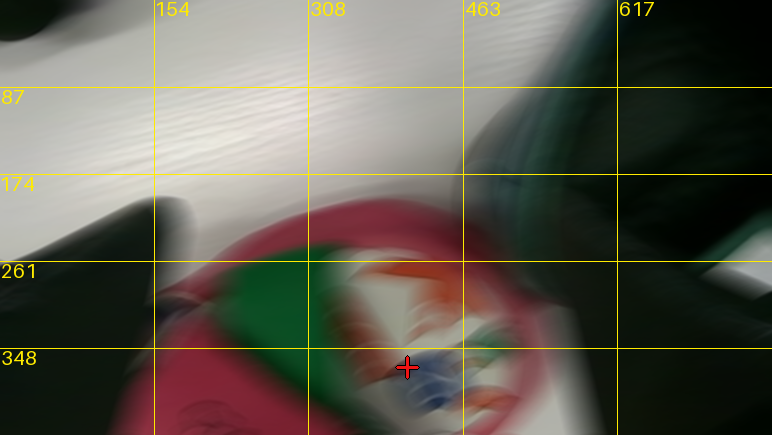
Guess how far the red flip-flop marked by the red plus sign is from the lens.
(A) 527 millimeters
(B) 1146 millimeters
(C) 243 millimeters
(C) 243 millimeters
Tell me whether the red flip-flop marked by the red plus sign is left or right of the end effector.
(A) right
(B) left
(A) right
